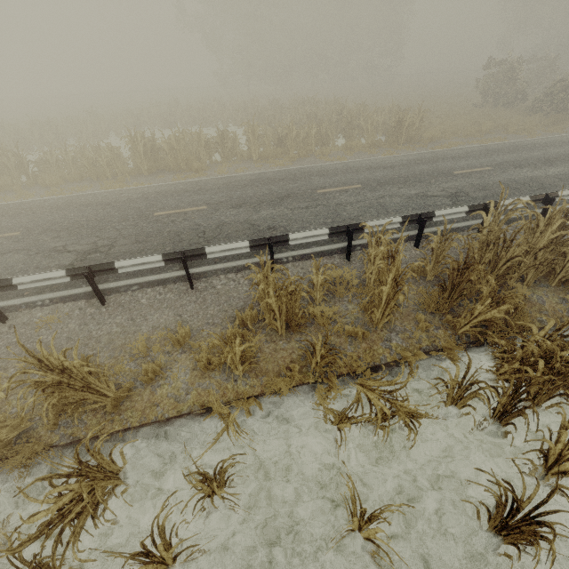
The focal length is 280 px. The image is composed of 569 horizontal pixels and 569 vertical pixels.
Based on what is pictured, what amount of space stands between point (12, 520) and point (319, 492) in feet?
14.7

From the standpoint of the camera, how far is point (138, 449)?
14.8 feet

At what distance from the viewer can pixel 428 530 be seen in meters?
3.87

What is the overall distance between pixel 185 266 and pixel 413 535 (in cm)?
608

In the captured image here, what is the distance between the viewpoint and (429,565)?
360 cm

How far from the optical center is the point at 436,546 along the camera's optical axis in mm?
3736

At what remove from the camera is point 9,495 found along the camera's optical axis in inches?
165

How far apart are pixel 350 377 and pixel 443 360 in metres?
1.86

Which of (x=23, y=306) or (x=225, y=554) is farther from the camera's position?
(x=23, y=306)

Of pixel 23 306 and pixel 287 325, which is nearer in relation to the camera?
pixel 287 325

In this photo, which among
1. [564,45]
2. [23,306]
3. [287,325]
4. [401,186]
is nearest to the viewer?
[287,325]

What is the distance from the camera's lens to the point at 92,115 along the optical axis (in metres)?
23.0

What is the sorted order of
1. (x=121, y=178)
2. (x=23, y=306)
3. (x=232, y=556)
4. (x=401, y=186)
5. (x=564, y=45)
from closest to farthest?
(x=232, y=556) → (x=23, y=306) → (x=401, y=186) → (x=121, y=178) → (x=564, y=45)

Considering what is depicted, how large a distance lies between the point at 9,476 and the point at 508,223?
41.4 feet

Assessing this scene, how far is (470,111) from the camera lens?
72.9 feet

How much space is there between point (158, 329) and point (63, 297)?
9.01 ft

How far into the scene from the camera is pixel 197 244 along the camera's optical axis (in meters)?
8.12

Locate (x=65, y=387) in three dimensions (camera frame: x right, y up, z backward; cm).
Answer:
(-317, -148, -411)

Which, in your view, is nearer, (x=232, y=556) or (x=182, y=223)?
(x=232, y=556)

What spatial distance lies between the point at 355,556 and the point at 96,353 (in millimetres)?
5362

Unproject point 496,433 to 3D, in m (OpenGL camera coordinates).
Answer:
(3.32, -2.33, -4.45)

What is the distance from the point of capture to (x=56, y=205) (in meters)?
10.9
